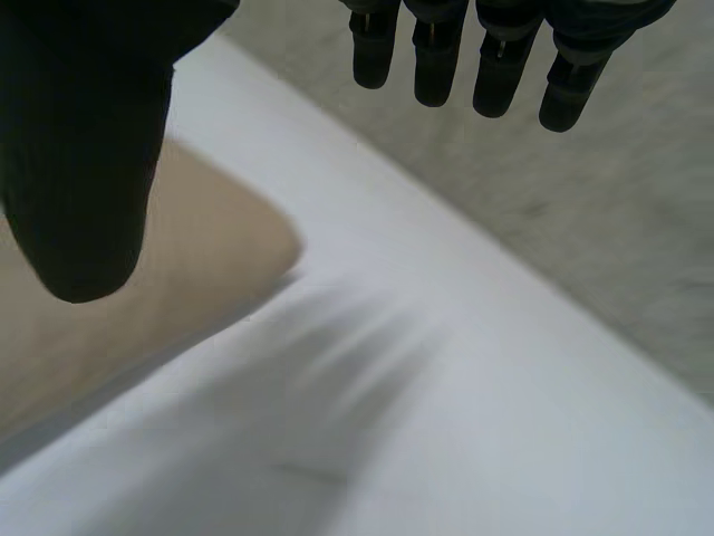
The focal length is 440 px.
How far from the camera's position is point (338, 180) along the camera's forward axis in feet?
1.705

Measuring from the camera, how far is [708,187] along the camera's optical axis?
50.4 cm

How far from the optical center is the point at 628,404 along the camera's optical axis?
1.469 ft

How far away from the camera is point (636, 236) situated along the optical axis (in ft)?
1.811

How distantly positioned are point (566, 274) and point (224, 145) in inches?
18.62

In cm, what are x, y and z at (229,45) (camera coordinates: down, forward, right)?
(-39.0, 77.8, -22.1)

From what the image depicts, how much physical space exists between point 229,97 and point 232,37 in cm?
32.8

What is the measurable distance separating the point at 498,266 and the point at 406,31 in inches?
14.46

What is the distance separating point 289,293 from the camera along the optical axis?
322 mm

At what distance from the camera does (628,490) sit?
34.7 centimetres

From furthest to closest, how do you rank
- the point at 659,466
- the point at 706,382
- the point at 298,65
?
the point at 298,65 → the point at 706,382 → the point at 659,466

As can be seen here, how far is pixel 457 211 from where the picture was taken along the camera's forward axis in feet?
2.168

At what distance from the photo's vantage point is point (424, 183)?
68.1cm

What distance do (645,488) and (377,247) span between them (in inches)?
12.00

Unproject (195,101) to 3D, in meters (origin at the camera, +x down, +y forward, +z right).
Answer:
(-0.184, 0.493, -0.177)

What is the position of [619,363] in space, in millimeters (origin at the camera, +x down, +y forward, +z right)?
(118, 520, 318)

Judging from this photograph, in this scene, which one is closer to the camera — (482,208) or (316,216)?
(316,216)

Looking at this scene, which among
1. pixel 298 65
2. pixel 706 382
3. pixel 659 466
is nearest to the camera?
pixel 659 466

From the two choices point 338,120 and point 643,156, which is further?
point 338,120

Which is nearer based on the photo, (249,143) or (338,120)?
(249,143)

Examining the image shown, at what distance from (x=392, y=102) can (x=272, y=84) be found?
200 millimetres

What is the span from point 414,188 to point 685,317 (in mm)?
388

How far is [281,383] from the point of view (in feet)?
0.860
